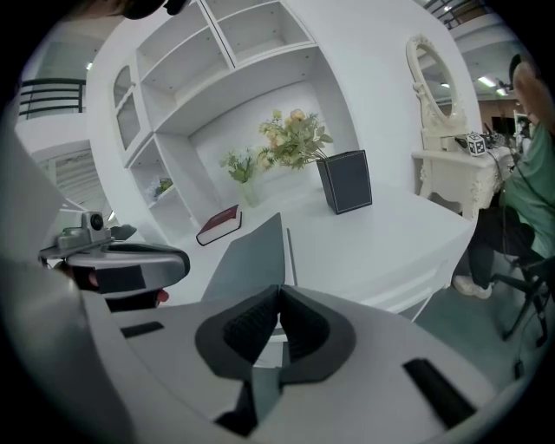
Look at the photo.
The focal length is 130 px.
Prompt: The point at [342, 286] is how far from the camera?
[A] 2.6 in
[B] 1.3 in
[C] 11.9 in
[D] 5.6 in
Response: [D] 5.6 in

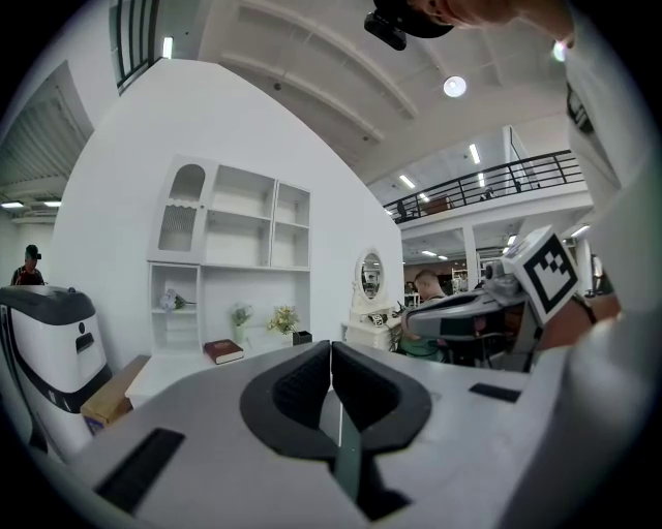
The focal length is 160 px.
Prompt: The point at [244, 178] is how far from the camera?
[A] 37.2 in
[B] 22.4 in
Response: [A] 37.2 in

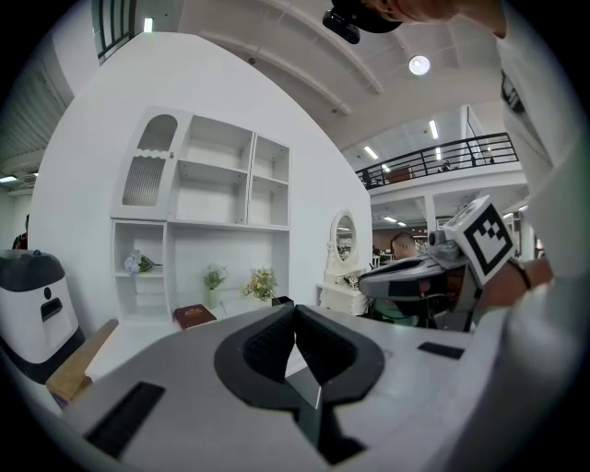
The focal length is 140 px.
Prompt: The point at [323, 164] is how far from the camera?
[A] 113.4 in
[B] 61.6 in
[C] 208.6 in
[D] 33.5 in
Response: [B] 61.6 in

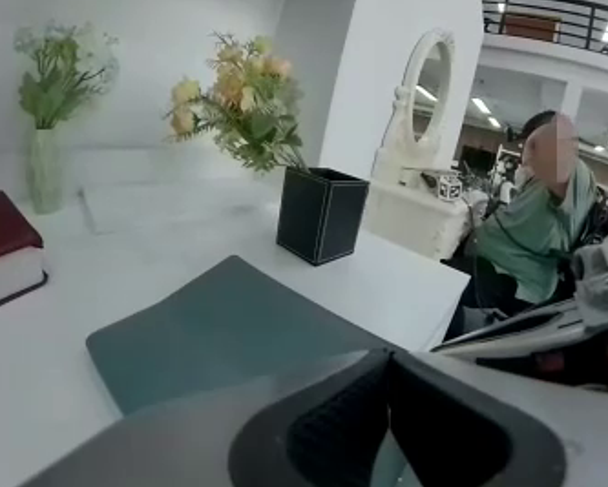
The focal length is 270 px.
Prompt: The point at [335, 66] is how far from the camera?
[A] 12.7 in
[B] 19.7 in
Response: [B] 19.7 in

